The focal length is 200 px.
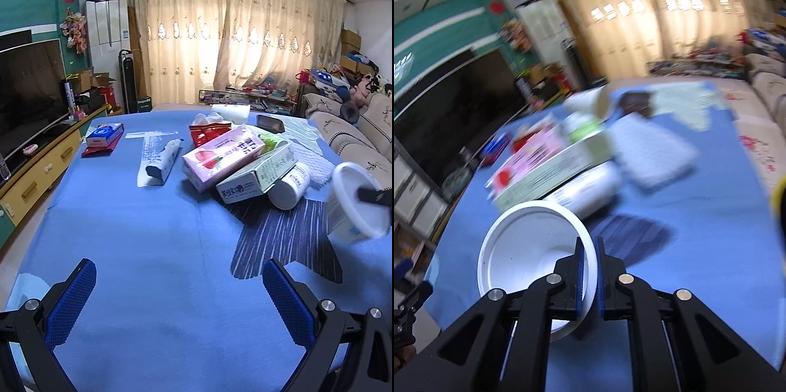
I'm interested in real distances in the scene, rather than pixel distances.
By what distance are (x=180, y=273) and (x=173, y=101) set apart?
2.950 metres

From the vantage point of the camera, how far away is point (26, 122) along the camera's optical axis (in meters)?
1.170

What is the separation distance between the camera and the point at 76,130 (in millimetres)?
1520

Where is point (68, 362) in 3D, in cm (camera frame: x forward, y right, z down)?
(11.3, -11.5, 15.5)

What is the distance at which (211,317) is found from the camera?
0.547 feet

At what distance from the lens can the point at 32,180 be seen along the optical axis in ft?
3.621

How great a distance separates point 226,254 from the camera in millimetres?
220

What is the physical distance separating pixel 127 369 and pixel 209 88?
9.949 feet

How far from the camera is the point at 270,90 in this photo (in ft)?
7.773

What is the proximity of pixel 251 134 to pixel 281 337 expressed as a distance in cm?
27.4

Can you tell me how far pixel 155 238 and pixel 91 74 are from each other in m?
2.319

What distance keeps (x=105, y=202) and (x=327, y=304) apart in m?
0.286

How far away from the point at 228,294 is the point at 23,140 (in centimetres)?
181.2

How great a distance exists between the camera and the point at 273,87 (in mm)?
2410

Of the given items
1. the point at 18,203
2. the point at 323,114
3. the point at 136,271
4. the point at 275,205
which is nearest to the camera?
the point at 136,271

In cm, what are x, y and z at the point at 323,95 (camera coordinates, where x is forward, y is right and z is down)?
(179.2, 147.0, -115.5)

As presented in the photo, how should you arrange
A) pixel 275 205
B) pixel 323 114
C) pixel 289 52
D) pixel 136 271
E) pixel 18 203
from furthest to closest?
pixel 289 52, pixel 323 114, pixel 18 203, pixel 275 205, pixel 136 271

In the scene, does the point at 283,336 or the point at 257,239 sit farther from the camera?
the point at 257,239

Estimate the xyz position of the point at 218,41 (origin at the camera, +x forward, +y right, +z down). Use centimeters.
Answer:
(218.4, 36.6, -210.5)

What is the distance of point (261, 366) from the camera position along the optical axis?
12.8 centimetres

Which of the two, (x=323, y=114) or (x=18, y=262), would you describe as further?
(x=323, y=114)

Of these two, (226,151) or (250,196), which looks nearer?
(250,196)

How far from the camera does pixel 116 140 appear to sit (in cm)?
41.7
